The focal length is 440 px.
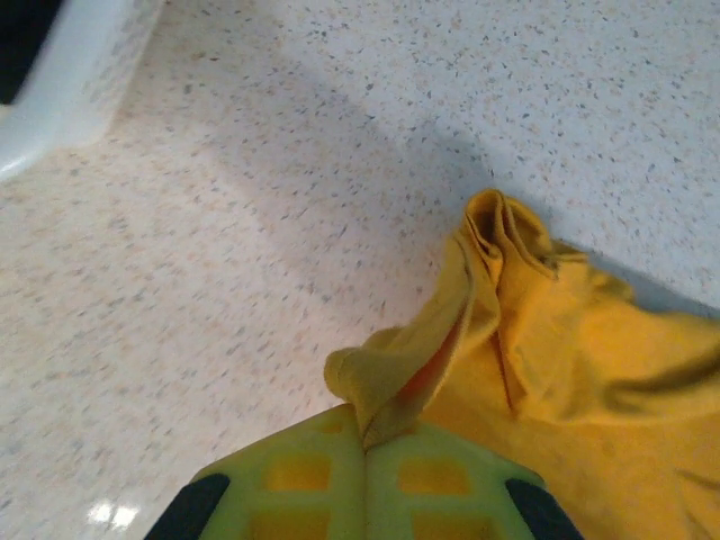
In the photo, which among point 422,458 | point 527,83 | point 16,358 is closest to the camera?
point 422,458

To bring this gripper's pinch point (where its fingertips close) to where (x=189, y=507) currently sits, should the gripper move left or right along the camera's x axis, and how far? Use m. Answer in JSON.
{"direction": "left", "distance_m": 0.023}

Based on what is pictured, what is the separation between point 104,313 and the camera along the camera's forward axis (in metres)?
0.216

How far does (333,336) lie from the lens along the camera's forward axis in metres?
0.233

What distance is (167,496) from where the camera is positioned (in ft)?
0.718

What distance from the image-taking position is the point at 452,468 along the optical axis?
69mm

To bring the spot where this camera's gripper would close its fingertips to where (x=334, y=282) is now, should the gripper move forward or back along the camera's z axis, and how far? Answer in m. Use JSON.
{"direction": "forward", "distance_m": 0.140}

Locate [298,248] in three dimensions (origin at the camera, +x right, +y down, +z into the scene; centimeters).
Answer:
(-3.2, -1.1, 23.1)

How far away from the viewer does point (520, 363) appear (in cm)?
22.9

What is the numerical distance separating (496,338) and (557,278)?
4.4 centimetres

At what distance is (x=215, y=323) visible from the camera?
0.224 m

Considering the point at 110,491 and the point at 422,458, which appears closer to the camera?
the point at 422,458

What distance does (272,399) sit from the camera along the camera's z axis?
0.228 meters

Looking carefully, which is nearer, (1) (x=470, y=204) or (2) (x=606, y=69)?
(1) (x=470, y=204)

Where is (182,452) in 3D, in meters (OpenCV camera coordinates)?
(-0.090, 0.093, 0.220)

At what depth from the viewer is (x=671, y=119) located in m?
0.266

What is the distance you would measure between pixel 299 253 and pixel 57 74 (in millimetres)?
130

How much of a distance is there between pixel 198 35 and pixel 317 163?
90mm

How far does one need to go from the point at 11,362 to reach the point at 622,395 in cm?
32.0

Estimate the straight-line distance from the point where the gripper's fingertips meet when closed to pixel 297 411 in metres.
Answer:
0.146

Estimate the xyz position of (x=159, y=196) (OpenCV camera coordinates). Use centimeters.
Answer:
(-10.2, -3.7, 22.1)

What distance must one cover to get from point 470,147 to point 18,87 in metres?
0.203

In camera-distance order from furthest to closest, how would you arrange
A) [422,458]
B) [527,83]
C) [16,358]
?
[527,83] > [16,358] > [422,458]

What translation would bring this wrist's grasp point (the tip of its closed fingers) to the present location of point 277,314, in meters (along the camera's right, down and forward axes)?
(-0.044, -0.011, 0.136)

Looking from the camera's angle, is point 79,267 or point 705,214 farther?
point 705,214

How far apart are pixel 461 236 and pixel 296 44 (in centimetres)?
13.6

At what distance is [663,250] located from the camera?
26.3 cm
